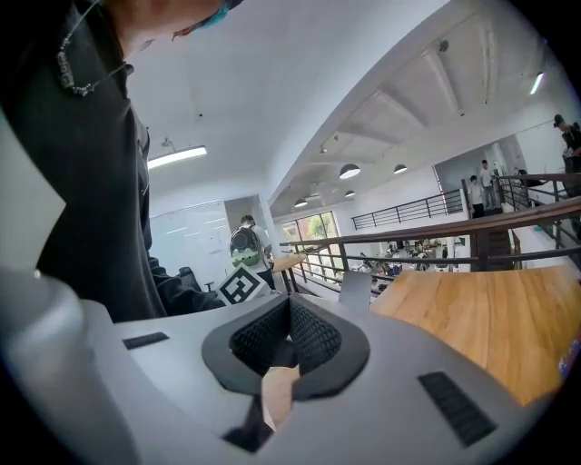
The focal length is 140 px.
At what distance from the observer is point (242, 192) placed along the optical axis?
3.074 metres

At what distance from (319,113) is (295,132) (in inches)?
20.88

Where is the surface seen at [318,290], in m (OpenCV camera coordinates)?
(0.445, 1.036, 2.163)

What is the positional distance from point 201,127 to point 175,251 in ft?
8.489

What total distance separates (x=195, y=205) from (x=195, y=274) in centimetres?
151.1

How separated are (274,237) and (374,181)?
5787 millimetres

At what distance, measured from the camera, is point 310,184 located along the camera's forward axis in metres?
6.389

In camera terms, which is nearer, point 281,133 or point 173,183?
point 281,133

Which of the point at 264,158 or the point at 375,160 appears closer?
the point at 264,158

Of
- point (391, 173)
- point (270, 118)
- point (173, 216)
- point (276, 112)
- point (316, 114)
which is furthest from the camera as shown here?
point (391, 173)

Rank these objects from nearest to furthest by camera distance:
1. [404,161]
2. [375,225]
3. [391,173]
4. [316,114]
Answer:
[316,114] < [404,161] < [391,173] < [375,225]

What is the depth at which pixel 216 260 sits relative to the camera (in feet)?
8.873

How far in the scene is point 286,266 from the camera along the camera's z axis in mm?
1854

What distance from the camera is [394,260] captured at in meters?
0.944

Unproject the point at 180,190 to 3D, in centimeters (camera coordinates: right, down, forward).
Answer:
(-254.6, -87.0, 258.4)

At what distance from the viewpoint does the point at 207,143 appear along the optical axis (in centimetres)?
247.5

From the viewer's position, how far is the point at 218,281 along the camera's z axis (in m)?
2.674

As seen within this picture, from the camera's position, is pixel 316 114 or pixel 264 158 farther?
pixel 264 158

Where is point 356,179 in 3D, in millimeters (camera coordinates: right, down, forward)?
(3384, -2559, 6586)

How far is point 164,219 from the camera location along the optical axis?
2.407m

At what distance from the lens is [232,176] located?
9.989ft

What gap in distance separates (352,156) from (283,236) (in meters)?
4.732

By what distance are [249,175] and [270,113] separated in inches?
59.34
